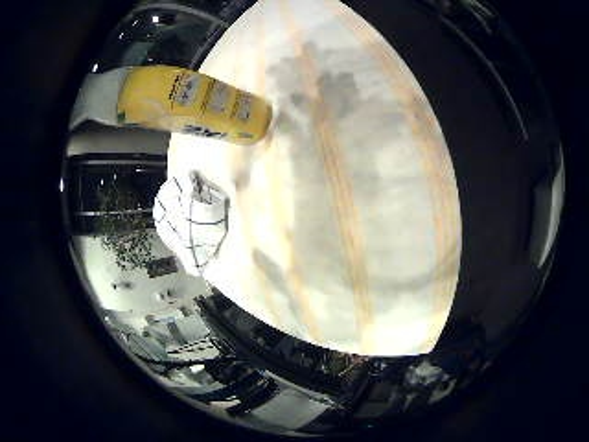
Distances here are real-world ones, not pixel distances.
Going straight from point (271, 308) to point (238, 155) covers 21.9cm.
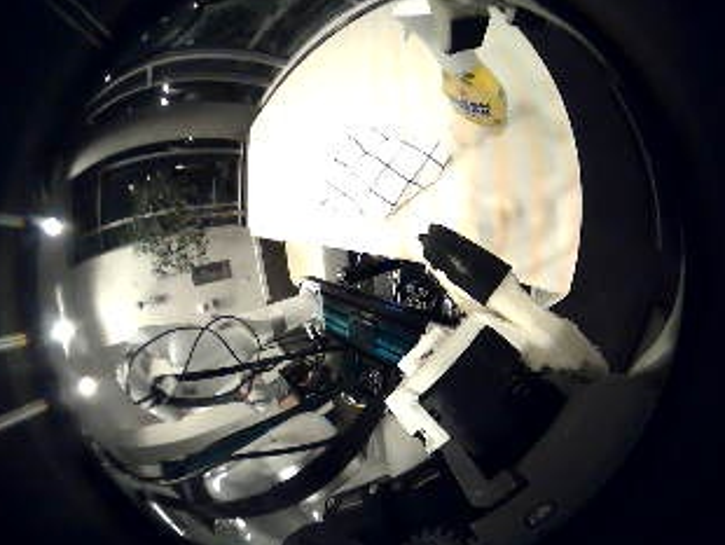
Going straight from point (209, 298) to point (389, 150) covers 340.5cm.
